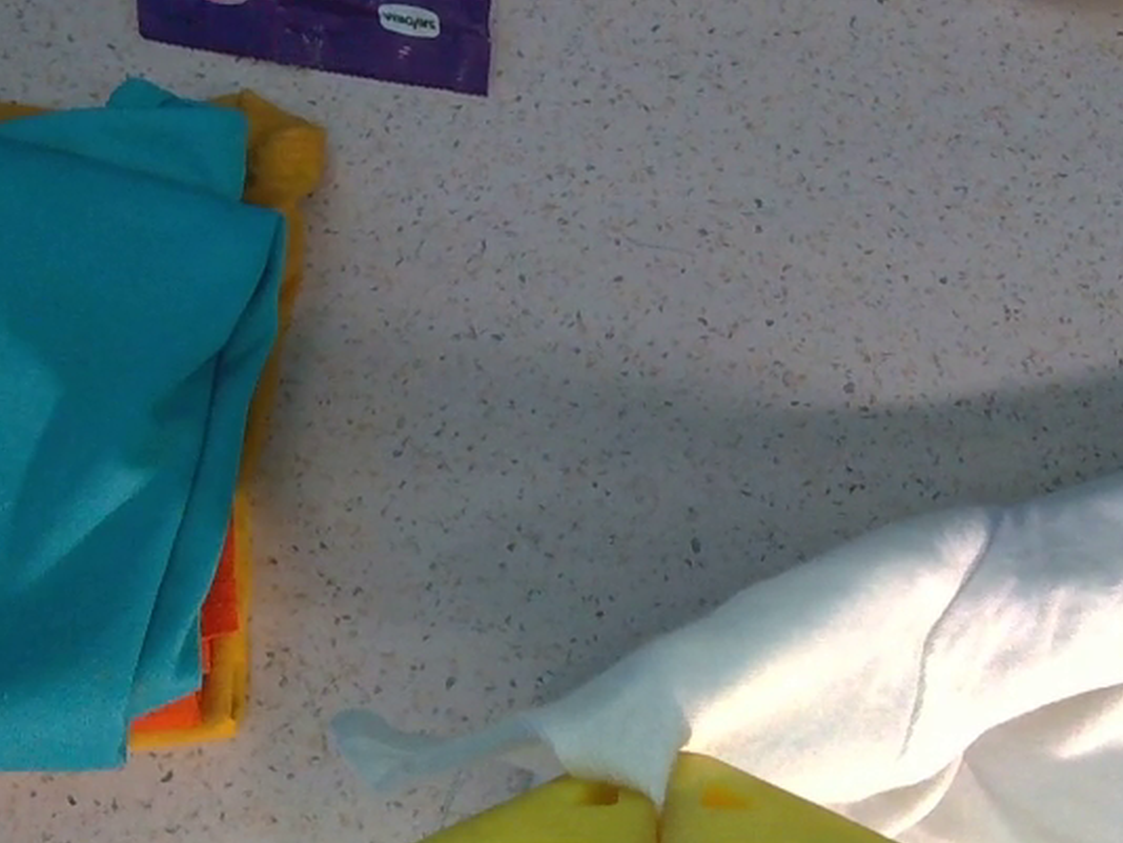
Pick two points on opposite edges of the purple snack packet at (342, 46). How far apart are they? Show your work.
Real size ≈ 12.3 cm
Edges: (177, 46), (488, 46)
Size in the image = 488 − 177 = 311 px
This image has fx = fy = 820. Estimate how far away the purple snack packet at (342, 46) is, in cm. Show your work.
Depth = focal length × real size / size in the image = 820 × 12.3 / 311 = 32.4 cm
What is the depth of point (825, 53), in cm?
34.5
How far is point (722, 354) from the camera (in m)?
0.307
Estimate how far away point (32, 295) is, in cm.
22.3
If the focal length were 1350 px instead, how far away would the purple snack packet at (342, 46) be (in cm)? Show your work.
Depth = focal length × real size / size in the image = 1350 × 12.3 / 311 = 53.4 cm
